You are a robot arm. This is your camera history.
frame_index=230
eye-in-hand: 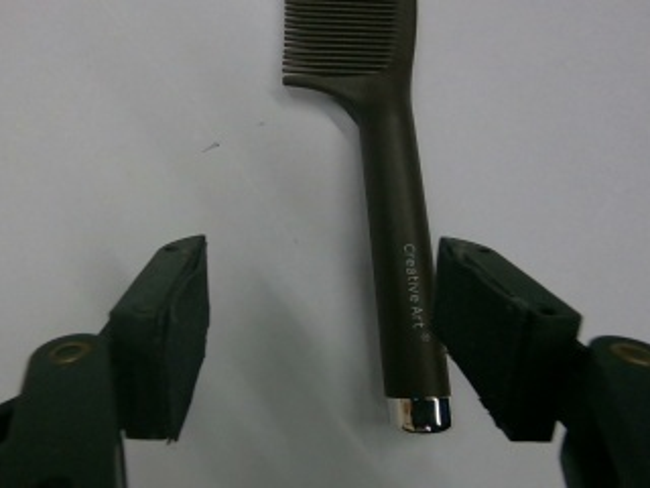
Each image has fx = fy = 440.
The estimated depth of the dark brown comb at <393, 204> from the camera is 14.0 cm.
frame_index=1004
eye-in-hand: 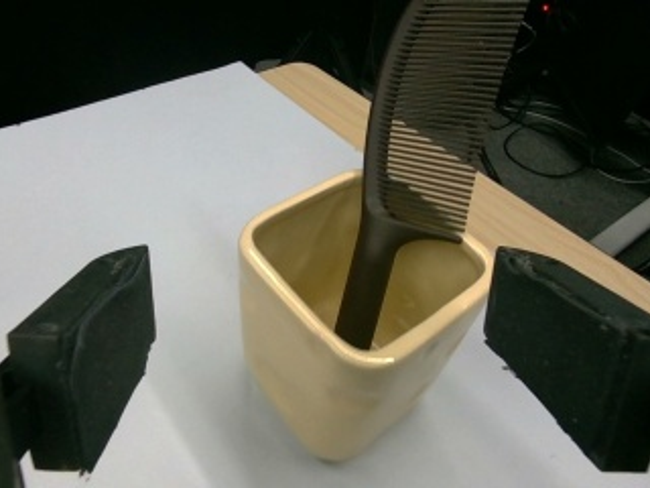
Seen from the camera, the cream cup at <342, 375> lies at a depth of 15.1 cm.
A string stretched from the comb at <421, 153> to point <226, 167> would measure 23.7 cm.
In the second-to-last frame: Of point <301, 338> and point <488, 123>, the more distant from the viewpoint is point <488, 123>.
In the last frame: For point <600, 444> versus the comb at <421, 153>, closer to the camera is point <600, 444>.
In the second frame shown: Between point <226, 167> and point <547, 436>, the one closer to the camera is point <547, 436>.
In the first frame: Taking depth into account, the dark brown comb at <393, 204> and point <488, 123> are 6.4 cm apart.
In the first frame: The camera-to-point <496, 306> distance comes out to 7.8 cm.
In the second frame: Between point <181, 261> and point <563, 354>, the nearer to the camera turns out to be point <563, 354>.
